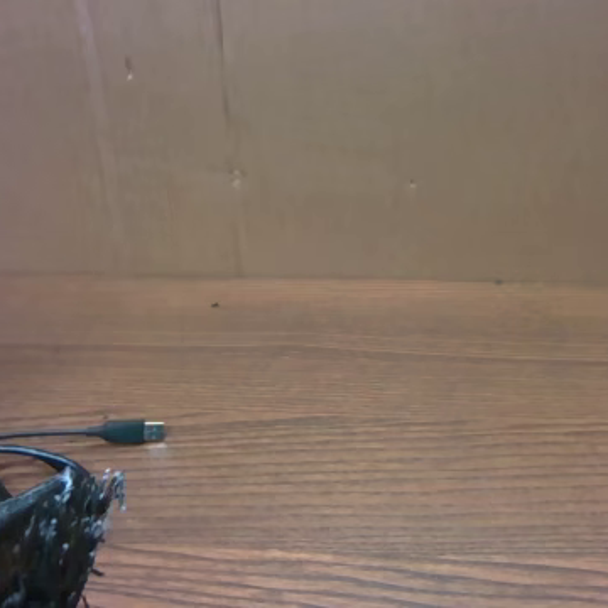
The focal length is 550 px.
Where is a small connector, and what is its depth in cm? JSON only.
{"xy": [122, 431], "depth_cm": 39.0}
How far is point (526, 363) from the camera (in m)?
0.476
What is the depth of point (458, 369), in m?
0.468
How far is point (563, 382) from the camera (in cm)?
45.0
